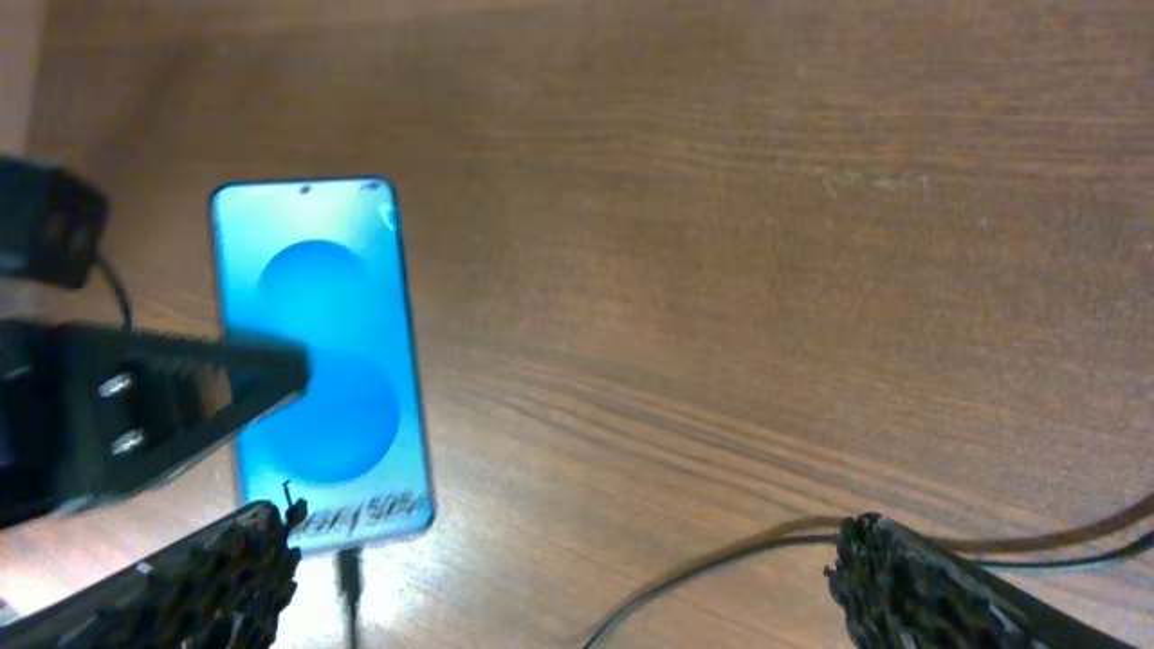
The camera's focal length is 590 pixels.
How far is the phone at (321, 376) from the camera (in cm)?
24.7
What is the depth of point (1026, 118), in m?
0.263
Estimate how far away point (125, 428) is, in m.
0.208
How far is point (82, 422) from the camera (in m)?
0.200
